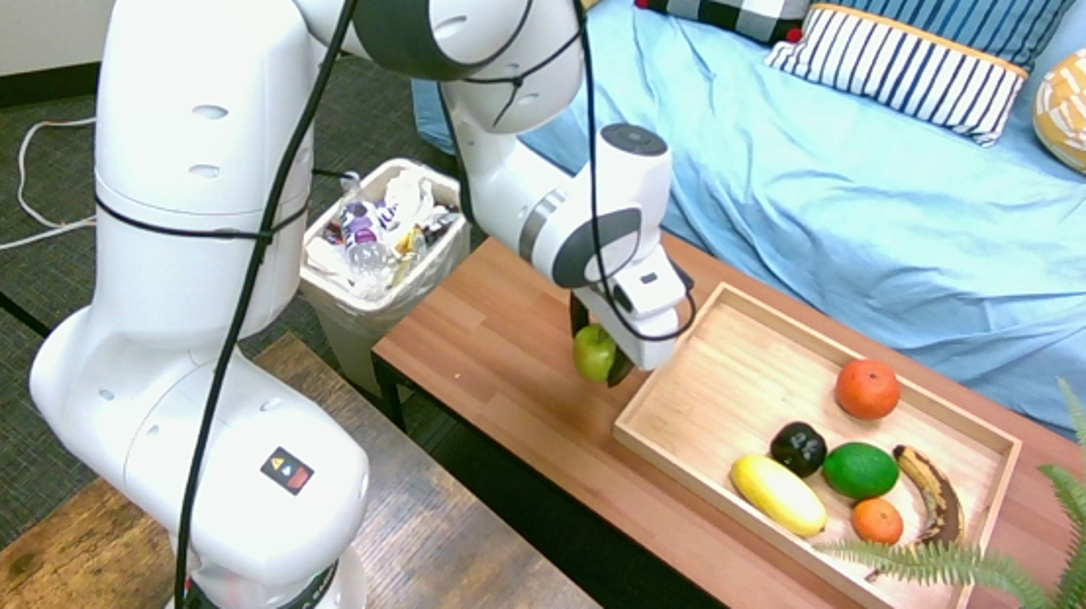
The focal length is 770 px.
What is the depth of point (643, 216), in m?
0.742
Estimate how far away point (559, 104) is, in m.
0.545
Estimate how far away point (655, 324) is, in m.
0.811
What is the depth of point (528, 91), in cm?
52.9
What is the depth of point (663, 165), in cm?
75.1
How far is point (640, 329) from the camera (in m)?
0.810
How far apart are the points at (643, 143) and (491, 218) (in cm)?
16.5
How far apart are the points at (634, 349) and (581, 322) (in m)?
0.130
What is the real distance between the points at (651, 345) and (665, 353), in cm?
2.8
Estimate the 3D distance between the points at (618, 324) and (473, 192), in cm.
23.9
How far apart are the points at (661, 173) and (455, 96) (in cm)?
24.1
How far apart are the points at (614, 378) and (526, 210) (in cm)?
30.3
